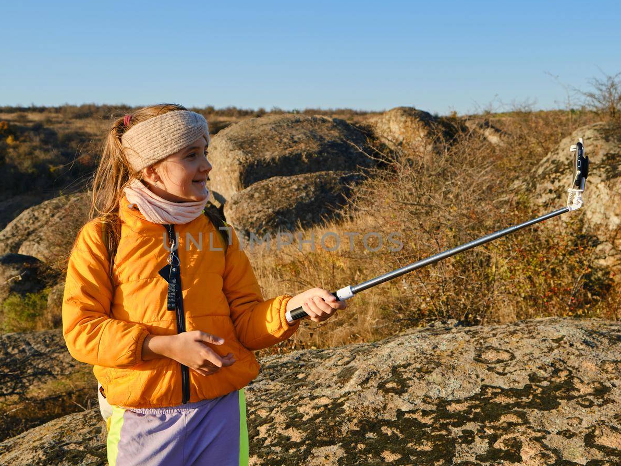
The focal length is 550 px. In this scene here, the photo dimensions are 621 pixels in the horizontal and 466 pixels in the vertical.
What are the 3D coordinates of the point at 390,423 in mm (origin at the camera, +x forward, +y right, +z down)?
(2350, 334, 802)

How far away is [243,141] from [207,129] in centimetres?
1050

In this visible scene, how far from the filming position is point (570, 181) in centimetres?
644

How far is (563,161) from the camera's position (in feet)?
22.3

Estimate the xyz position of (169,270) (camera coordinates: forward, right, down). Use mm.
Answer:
(1778, -458, 122)

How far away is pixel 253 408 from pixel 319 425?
1.47 ft

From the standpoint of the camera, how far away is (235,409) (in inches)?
71.6

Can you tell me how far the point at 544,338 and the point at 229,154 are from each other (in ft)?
32.4

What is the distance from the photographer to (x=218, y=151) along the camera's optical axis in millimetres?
12358

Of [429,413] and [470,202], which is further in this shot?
[470,202]

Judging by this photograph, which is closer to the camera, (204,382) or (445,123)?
(204,382)

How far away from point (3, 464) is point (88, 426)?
0.42 metres

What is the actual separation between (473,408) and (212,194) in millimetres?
10834

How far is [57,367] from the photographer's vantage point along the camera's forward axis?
5248mm

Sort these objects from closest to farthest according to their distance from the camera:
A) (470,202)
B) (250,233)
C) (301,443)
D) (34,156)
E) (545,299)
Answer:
(301,443)
(545,299)
(470,202)
(250,233)
(34,156)

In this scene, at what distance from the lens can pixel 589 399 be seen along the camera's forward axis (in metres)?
2.33

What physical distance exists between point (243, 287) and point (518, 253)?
4298 mm

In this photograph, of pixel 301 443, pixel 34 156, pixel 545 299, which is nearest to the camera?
pixel 301 443

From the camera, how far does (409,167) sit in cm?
700

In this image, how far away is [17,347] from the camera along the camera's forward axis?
17.7 feet

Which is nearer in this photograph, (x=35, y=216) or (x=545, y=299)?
(x=545, y=299)

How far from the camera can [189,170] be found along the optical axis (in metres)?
1.91

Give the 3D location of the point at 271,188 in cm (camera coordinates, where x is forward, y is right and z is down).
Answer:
(1054, -75, -85)
